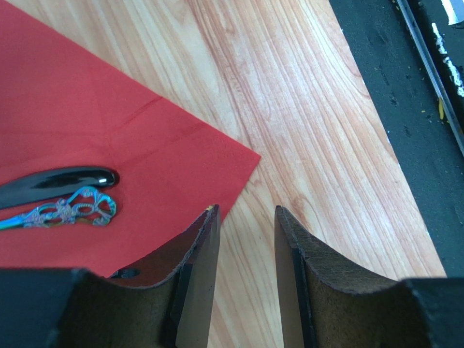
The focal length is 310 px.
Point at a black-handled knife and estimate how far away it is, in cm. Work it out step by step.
Location: (50, 184)
Edges: (20, 178), (26, 203)
Apparent size = sqrt((26 - 20)^2 + (203 - 178)^2) = 26 px
Actual size ≈ 1.6 cm
Distance from the camera = focal length * actual size / apparent size = 310 * 1.6 / 26 = 19.1 cm
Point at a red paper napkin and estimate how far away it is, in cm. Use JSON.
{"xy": [41, 110], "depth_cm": 18.8}
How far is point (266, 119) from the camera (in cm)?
17.2
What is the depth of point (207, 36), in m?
0.174
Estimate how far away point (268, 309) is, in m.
0.179
